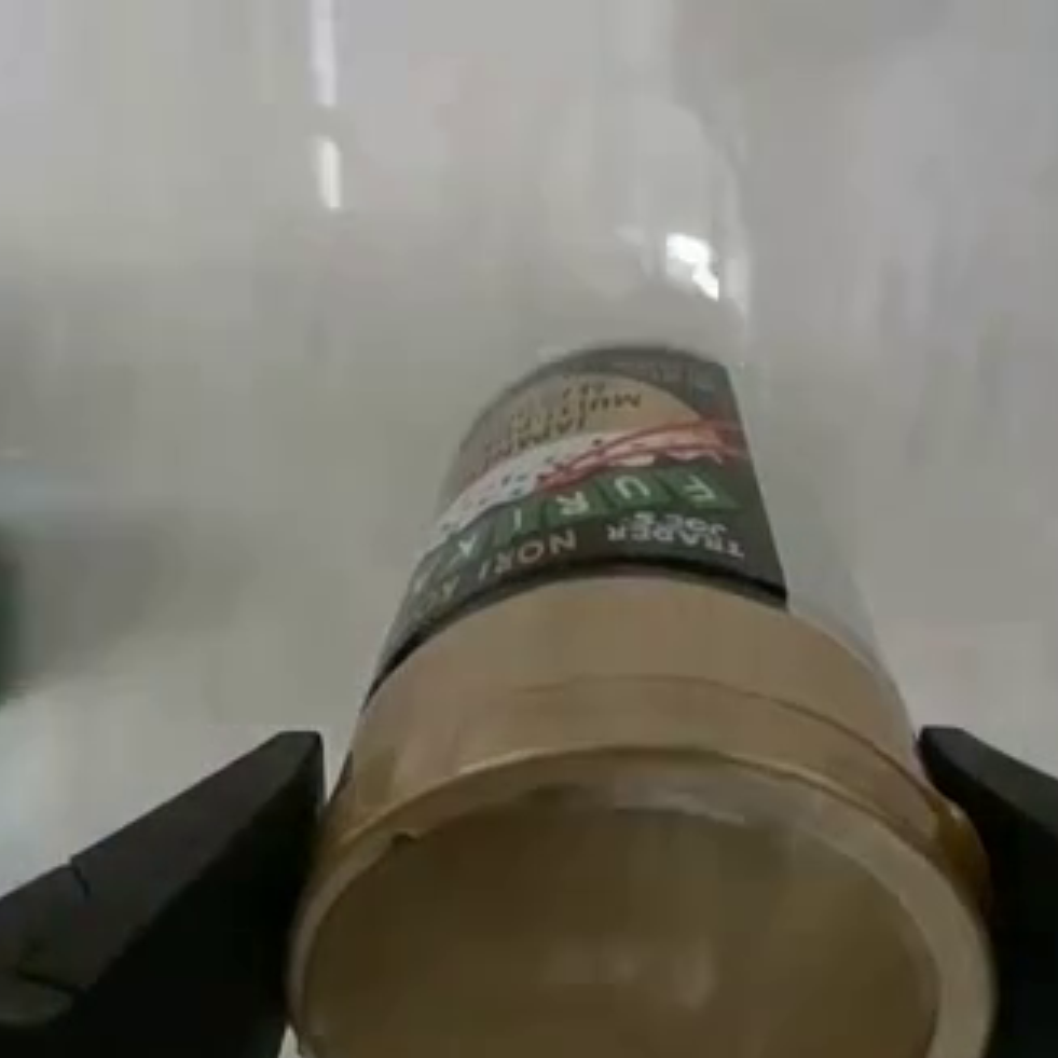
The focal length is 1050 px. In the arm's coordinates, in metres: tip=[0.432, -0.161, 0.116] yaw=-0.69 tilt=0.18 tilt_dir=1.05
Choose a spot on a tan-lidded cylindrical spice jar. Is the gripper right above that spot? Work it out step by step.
Tan-lidded cylindrical spice jar: at (616, 849)
Where the gripper would land: (617, 777)
Offset right in the image ≈ -0.002 m
Offset up in the image ≈ 0.005 m, after correcting for the viewing angle (in raw pixels, the point is below the landing spot)
Image right, in the arm's axes = (cos(yaw), sin(yaw)) = (cos(-0.69), sin(-0.69)) = (0.771, -0.637)
Image up, in the arm's axes = (-sin(yaw), cos(yaw)) = (0.637, 0.771)
Move = offset right × image right + offset up × image up = -0.002 × (0.771, -0.637) + 0.005 × (0.637, 0.771) = (0.002, 0.005) m
Goal = tip + move = (0.432, -0.161) + (0.002, 0.005) = (0.434, -0.156) m
Length of the move = √(0.002² + 0.005²) = 0.005 m
Lined up (within 0.02 m)? 0.005 < 0.02, so yes
